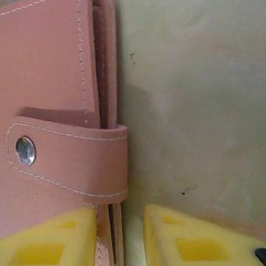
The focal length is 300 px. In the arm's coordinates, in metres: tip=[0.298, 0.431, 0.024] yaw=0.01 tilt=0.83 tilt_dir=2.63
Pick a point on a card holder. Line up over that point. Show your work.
Card holder: pixel (30, 85)
Going straight down, the gripper lands at: (119, 218)
Gap right in the picture ≈ -0.030 m
Gap up in the picture ≈ 0.041 m
Picture right, in the arm's axes = (cos(yaw), sin(yaw)) = (cos(0.01), sin(0.01)) = (1.000, 0.010)
Picture up, in the arm's axes = (-sin(yaw), cos(yaw)) = (-0.010, 1.000)
Move = gap right × picture right + gap up × picture up = -0.030 × (1.000, 0.010) + 0.041 × (-0.010, 1.000) = (-0.030, 0.041) m
Goal = tip + move = (0.298, 0.431) + (-0.030, 0.041) = (0.268, 0.472) m
Length of the move = √((-0.030)² + 0.041²) = 0.051 m
Already lined up (within 0.02 m)? 0.051 ≥ 0.02, so no
